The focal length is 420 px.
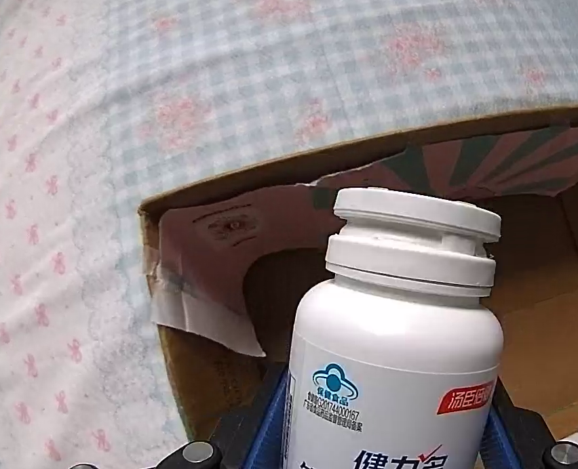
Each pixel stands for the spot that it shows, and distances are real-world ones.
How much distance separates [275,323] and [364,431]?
15.1 centimetres

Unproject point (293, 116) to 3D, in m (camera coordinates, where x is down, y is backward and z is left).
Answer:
(-0.075, -0.260, -0.001)

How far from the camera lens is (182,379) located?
13.9cm

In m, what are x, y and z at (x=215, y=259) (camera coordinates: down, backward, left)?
(0.011, -0.195, 0.035)

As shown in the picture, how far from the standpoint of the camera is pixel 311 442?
3.37 inches

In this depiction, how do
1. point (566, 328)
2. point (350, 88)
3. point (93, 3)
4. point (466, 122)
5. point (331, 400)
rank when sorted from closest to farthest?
point (331, 400) < point (466, 122) < point (566, 328) < point (350, 88) < point (93, 3)

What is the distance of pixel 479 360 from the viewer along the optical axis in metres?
0.077

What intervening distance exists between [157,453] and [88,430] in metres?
0.052

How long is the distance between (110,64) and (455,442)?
1.107ft

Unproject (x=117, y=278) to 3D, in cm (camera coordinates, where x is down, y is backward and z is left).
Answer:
(2.5, -25.1, 11.1)

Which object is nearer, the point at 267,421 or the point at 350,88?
the point at 267,421

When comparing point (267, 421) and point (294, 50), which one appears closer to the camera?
point (267, 421)

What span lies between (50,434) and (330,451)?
252 millimetres

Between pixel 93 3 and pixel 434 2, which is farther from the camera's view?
pixel 93 3

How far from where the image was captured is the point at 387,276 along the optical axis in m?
0.083

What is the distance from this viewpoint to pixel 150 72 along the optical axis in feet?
0.935

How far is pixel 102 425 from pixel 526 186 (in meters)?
0.300

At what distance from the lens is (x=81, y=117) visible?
11.25 inches

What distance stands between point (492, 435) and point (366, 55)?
0.251 m

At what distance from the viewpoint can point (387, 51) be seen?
264 millimetres

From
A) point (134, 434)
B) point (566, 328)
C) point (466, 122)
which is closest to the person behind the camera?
point (466, 122)

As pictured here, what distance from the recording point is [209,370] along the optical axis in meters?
0.161

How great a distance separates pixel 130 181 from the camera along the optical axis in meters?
0.266
